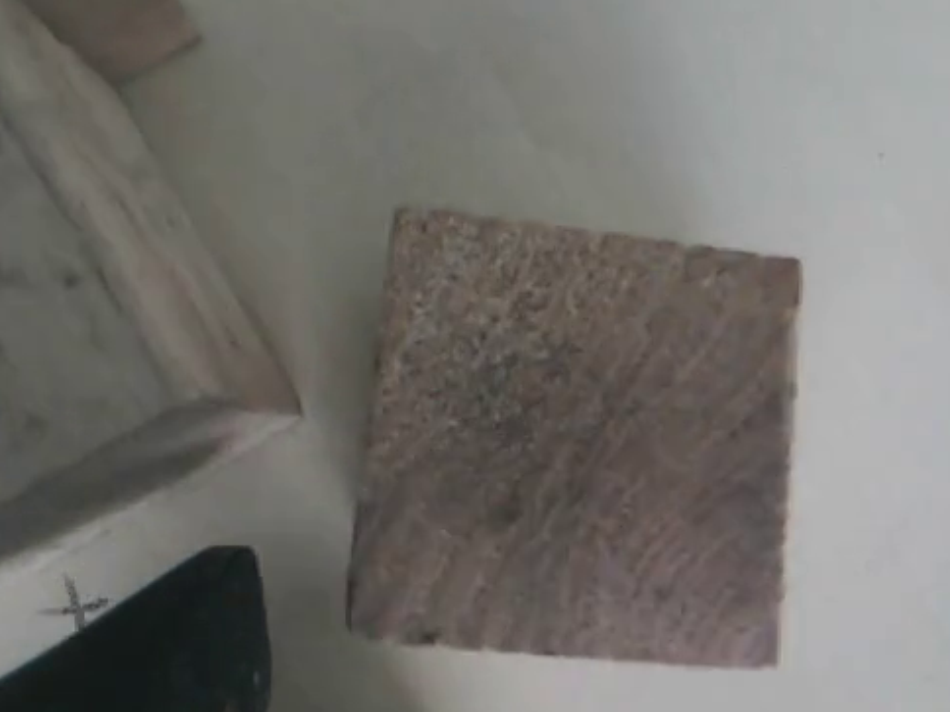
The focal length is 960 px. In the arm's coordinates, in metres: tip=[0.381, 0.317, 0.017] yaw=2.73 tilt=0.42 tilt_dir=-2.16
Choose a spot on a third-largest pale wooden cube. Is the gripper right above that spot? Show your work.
Third-largest pale wooden cube: pixel (581, 436)
Spot straight below the gripper: (611, 606)
Offset right in the image ≈ -0.005 m
Offset up in the image ≈ 0.021 m
Image right, in the arm's axes = (cos(yaw), sin(yaw)) = (cos(2.73), sin(2.73)) = (-0.916, 0.400)
Image up, in the arm's axes = (-sin(yaw), cos(yaw)) = (-0.400, -0.916)
Move = offset right · image right + offset up · image up = -0.005 · (-0.916, 0.400) + 0.021 · (-0.400, -0.916) = (-0.004, -0.021) m
New position = tip + move = (0.381, 0.317) + (-0.004, -0.021) = (0.377, 0.296) m
Length of the move = √((-0.004)² + (-0.021)²) = 0.021 m
Lined up (within 0.02 m)? 0.021 ≥ 0.02, so no
